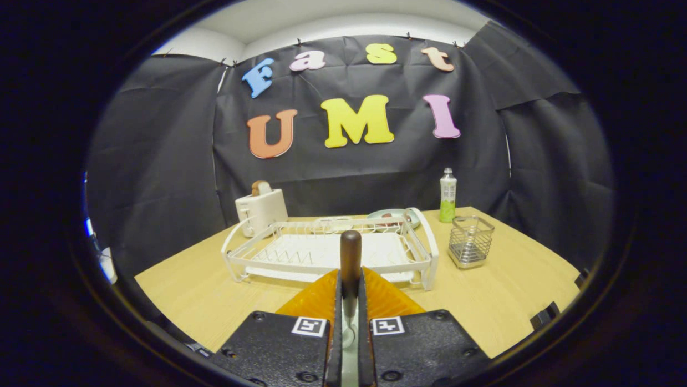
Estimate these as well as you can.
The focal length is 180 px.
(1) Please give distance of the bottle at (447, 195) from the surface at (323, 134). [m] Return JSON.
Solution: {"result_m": 0.643}
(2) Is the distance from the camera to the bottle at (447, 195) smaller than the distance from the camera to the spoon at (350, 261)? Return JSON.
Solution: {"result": false}
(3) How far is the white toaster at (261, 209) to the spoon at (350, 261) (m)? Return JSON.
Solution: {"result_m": 0.516}
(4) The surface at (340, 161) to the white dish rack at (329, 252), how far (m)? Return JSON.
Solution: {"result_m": 0.551}
